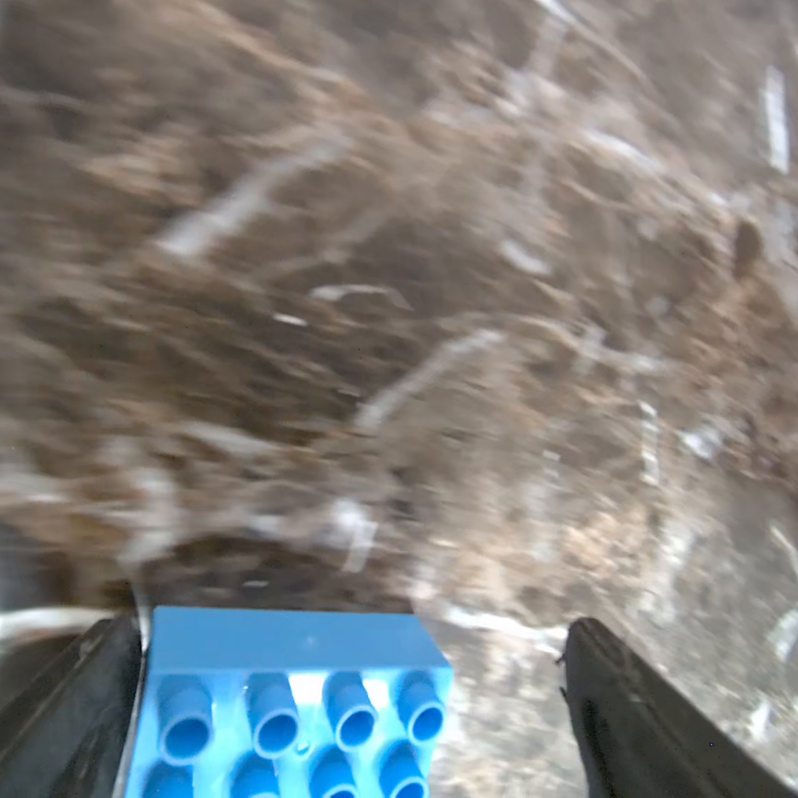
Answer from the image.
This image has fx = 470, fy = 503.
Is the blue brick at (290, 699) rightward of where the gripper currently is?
No
